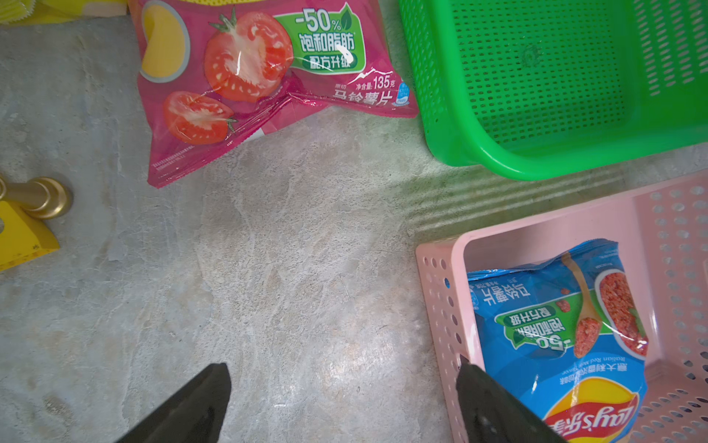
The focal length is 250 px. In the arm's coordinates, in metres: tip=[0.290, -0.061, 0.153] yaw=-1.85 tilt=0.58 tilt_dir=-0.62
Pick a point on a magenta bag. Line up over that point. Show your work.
Magenta bag: at (244, 67)
Where the gripper would land: (313, 299)
Offset right in the picture ≈ -0.049 m
Offset up in the picture ≈ 0.145 m
Picture right, in the arm's axes = (cos(yaw), sin(yaw)) = (cos(-1.85), sin(-1.85)) = (-0.276, -0.961)
Picture up, in the arm's axes = (-sin(yaw), cos(yaw)) = (0.961, -0.276)
Move = offset right × picture right + offset up × picture up = -0.049 × (-0.276, -0.961) + 0.145 × (0.961, -0.276) = (0.153, 0.007) m
Goal = tip + move = (0.290, -0.061) + (0.153, 0.007) = (0.443, -0.054) m
Length of the move = √(0.153² + 0.007²) = 0.153 m
Lined up before the move (within 0.02 m)? 0.153 ≥ 0.02, so no
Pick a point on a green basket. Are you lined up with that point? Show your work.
Green basket: at (556, 88)
Where the gripper would land: (313, 299)
Offset right in the picture ≈ 0.294 m
Offset up in the picture ≈ 0.227 m
Picture right, in the arm's axes = (cos(yaw), sin(yaw)) = (cos(-1.85), sin(-1.85)) = (-0.276, -0.961)
Picture up, in the arm's axes = (-sin(yaw), cos(yaw)) = (0.961, -0.276)
Move = offset right × picture right + offset up × picture up = 0.294 × (-0.276, -0.961) + 0.227 × (0.961, -0.276) = (0.137, -0.345) m
Goal = tip + move = (0.290, -0.061) + (0.137, -0.345) = (0.427, -0.406) m
Length of the move = √(0.137² + (-0.345)²) = 0.371 m
Lined up (within 0.02 m)? 0.371 ≥ 0.02, so no
